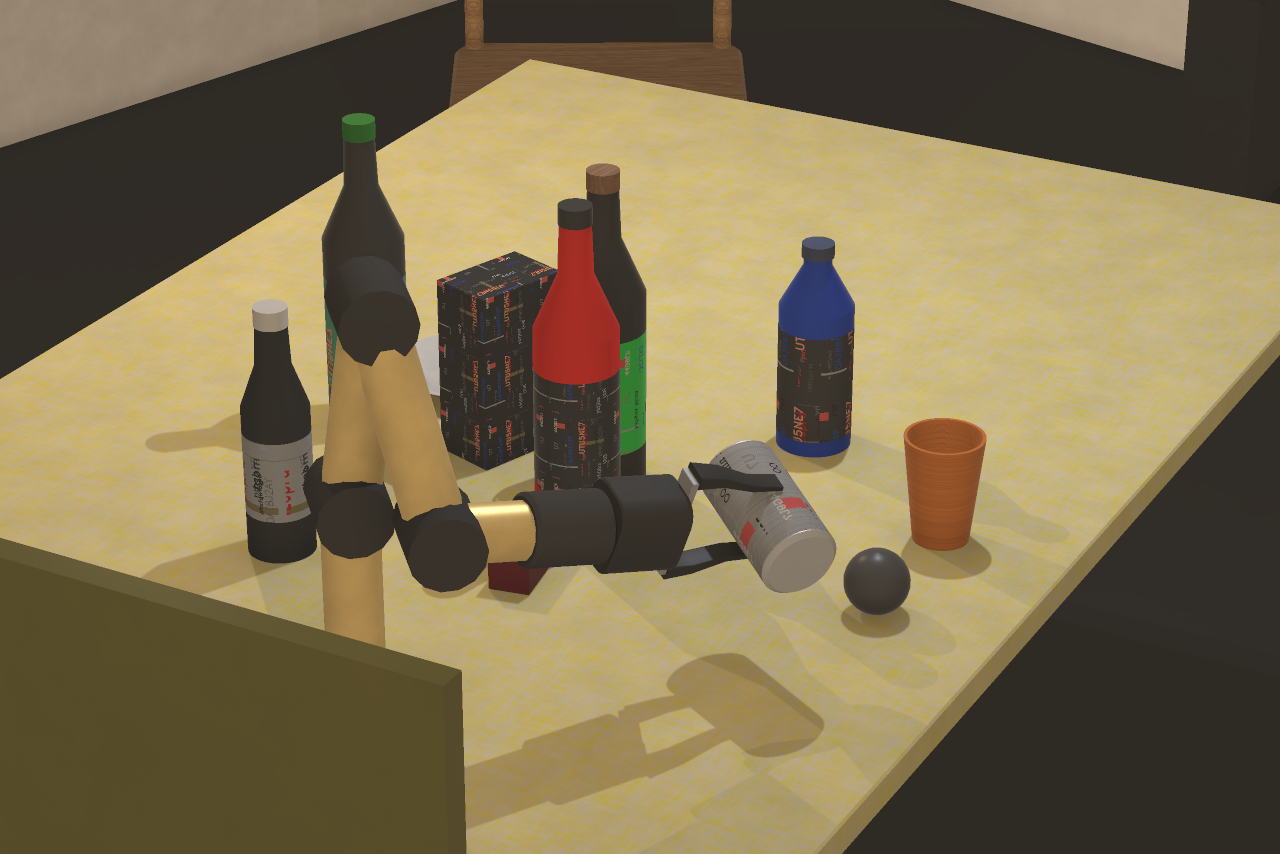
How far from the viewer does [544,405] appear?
289.6cm

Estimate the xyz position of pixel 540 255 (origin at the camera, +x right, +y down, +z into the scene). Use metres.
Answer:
(-0.104, -0.179, 3.497)

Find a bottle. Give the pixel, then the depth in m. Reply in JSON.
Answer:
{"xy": [815, 357], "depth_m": 3.036}

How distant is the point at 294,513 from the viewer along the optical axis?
288.2cm

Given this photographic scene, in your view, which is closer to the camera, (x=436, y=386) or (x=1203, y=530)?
(x=436, y=386)

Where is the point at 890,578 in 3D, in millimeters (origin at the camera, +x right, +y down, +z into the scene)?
(209, 126, 2787)

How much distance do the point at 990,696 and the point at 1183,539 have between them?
1.725ft

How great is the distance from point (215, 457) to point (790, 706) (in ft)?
2.213

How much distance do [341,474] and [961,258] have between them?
1.102 metres

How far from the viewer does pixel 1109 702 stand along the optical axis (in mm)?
4290

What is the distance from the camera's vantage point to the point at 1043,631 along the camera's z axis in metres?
4.453

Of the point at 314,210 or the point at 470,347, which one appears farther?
the point at 314,210

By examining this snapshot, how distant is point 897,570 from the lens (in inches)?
109.93

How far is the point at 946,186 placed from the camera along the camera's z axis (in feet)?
12.031

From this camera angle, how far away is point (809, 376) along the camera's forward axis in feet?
9.990

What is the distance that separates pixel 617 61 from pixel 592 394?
2.262 metres

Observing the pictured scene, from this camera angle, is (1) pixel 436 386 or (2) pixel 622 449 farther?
(1) pixel 436 386

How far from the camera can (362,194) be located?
3.034 metres
